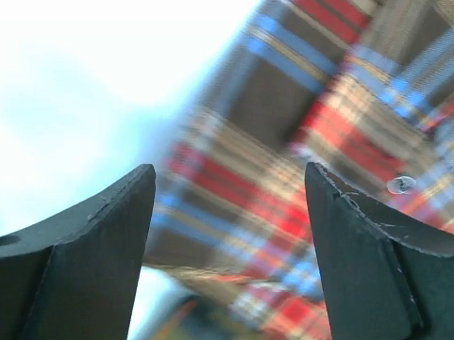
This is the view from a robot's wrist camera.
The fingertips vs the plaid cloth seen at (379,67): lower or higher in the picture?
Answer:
The fingertips are lower in the picture.
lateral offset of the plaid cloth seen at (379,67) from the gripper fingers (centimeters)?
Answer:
To line the gripper up with the plaid cloth seen at (379,67), it needs to move 8.6 centimeters to the right.
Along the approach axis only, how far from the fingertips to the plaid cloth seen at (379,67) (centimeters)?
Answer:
For the fingertips to be even with the plaid cloth seen at (379,67), the arm must advance 8.2 centimeters.
